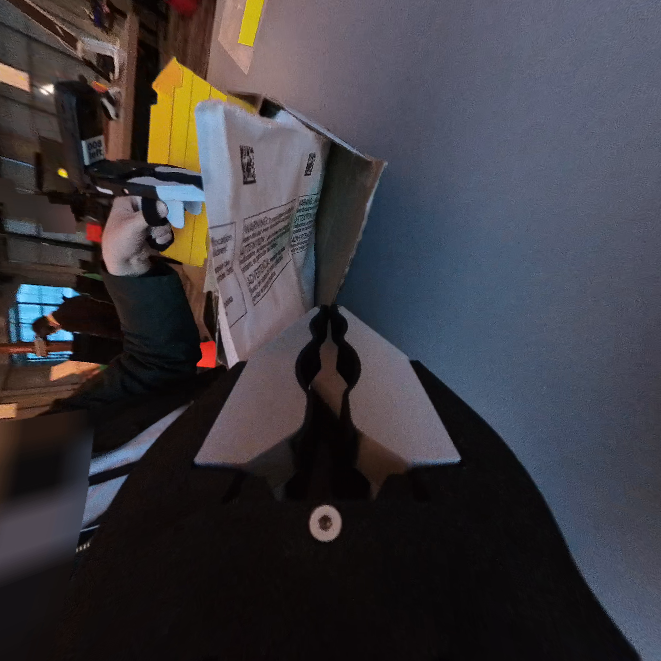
**what is distance of the surface at (73,326) to the camera**
2467 mm.

**Okay, the surface at (233,622) versus the surface at (571,534): which one's closer to the camera?**
The surface at (233,622).

**Which is farther from the spot the photo was taken from, the surface at (317,240) or the surface at (312,423)?**
The surface at (312,423).

